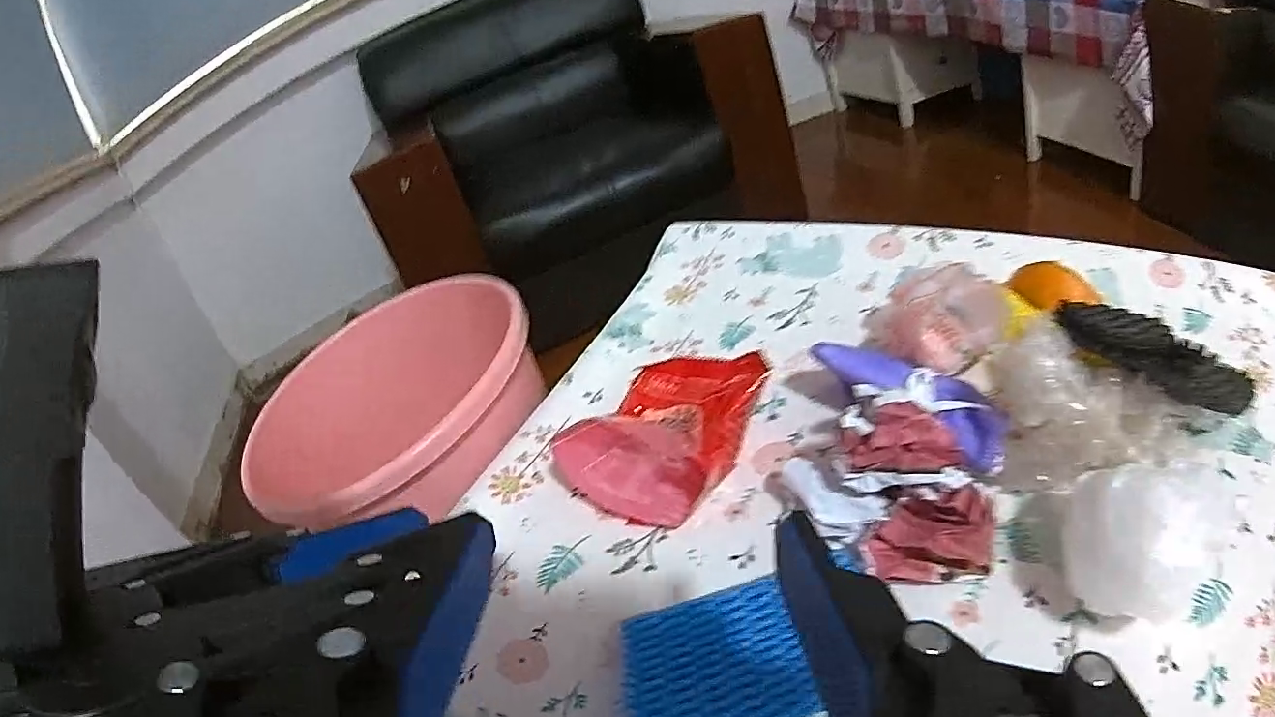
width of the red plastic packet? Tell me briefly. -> About 95 mm.
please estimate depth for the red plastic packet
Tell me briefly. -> Roughly 272 mm from the viewpoint.
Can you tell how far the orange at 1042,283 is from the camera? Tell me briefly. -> 249 mm.
